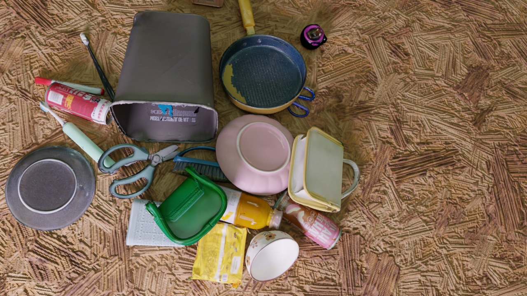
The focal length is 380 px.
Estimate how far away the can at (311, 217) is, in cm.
80.8
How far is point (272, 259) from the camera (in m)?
0.742
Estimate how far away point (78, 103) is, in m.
0.782
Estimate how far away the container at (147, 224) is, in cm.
76.0
